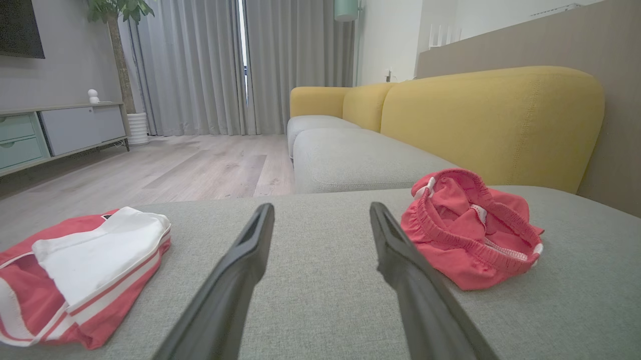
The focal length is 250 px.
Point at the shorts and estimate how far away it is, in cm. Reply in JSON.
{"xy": [90, 260], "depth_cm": 23.9}
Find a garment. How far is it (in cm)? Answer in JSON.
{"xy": [470, 235], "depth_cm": 28.2}
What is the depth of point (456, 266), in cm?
25.0
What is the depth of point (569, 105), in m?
0.65
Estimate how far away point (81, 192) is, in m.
1.46
